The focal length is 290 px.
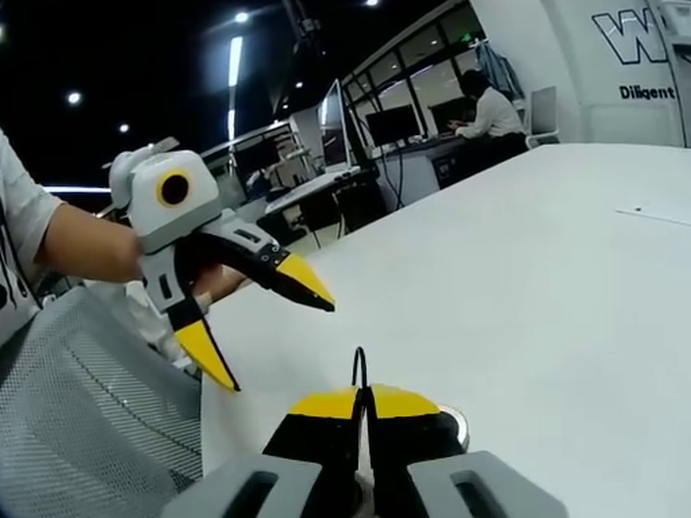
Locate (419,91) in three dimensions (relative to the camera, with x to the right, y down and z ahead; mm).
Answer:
(1062, -2429, 3538)

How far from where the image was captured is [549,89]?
53.92 inches

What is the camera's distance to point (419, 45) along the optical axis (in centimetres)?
307.0

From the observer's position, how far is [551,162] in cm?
57.8

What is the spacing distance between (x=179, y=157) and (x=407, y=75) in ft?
14.503

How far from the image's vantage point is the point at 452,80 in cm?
298.9

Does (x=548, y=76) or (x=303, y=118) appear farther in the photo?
(x=303, y=118)

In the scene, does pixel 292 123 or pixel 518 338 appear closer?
pixel 518 338

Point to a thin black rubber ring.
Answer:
[360,364]

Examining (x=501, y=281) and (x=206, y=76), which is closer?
(x=501, y=281)

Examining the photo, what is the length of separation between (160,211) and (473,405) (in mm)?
255

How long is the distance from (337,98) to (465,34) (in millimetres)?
3202

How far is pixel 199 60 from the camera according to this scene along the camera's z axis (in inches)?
93.87

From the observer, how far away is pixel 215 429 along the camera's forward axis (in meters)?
0.213

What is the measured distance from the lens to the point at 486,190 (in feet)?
1.850

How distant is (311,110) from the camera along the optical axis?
4.444 meters

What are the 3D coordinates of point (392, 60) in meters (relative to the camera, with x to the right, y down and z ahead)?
(0.704, -3.064, 3.601)

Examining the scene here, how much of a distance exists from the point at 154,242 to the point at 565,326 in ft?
1.074
